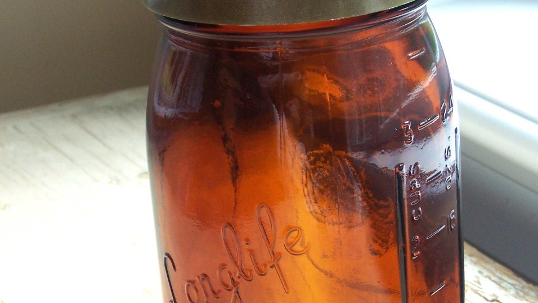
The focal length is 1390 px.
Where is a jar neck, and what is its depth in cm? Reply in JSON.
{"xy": [299, 30], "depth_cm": 41.2}
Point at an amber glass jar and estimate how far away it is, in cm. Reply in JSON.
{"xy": [305, 190], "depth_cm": 43.0}
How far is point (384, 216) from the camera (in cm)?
43.7
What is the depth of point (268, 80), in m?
0.420
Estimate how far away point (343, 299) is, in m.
0.444
